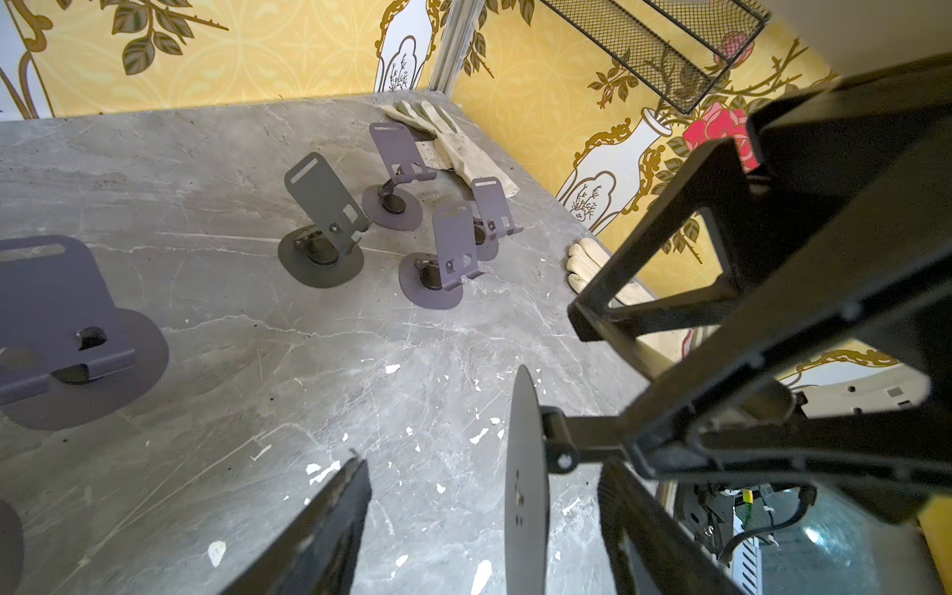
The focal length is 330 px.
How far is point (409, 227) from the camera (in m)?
0.45
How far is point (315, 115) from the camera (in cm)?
50.6
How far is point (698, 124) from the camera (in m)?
0.56
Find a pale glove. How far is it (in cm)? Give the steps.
Pixel: (461, 149)
Opposite edges: (402, 101), (512, 196)
Span in the image = sqrt((512 - 402)^2 + (196 - 101)^2) = 145 px
Actual span: about 26.4 cm
Distance = focal length * actual span / span in the image = 330 * 26.4 / 145 = 60.1 cm
